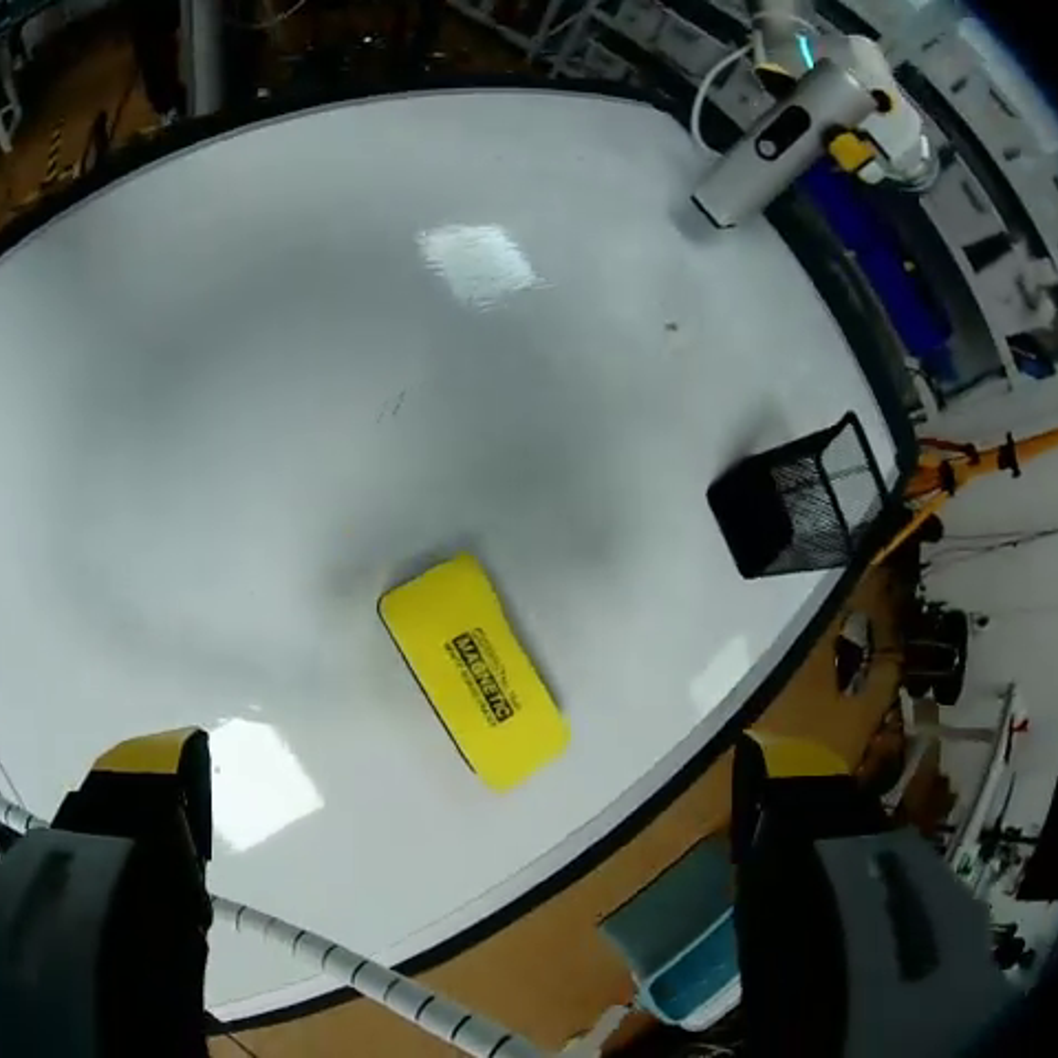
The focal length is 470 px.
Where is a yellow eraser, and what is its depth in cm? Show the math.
Position in the image: (448, 627)
Endpoints: (431, 700), (521, 649)
Size in the image = sqrt((521 - 431)**2 + (700 - 649)**2) = 103 px
Actual size ~ 4.7 cm
Depth = focal length * actual size / size in the image = 470 * 4.7 / 103 = 21.4 cm
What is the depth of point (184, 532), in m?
0.20
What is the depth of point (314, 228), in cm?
24.0
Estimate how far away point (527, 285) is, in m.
0.27
